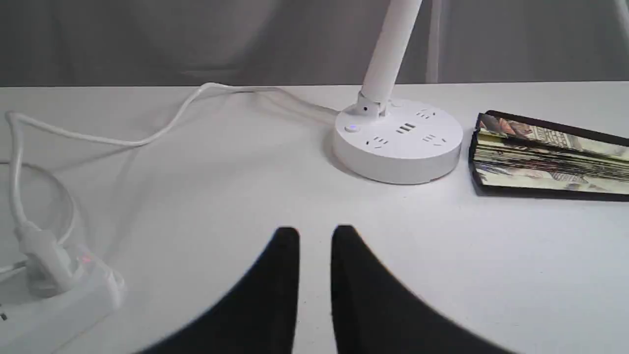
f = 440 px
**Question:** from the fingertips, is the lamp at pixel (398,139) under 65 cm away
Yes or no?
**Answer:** Yes.

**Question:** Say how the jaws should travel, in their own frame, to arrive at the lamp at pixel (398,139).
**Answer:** Right by 9.6 cm, down by 8.0 cm and forward by 34.0 cm.

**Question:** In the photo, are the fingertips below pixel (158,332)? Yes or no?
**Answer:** No.

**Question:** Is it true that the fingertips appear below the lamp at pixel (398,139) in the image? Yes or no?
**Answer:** Yes.

